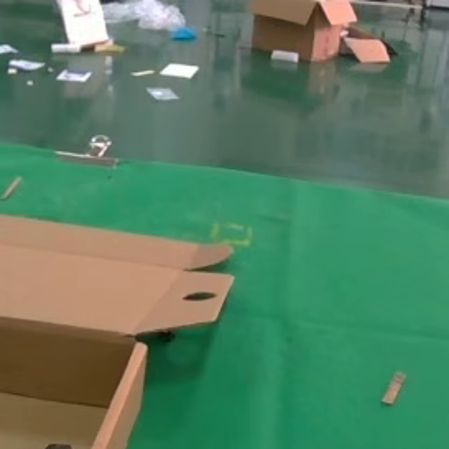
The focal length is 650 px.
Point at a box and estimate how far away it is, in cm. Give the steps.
Location: (303, 27)
Endpoints: (253, 22), (342, 32)
Span in pixels = √((342 - 253)² + (32 - 22)²) = 90 px
Real span ≈ 56.6 cm
Depth = focal length × real span / span in pixels = 650 × 56.6 / 90 = 408.8 cm
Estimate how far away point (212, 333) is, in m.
0.485
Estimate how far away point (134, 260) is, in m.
0.561
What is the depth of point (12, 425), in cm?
38.3
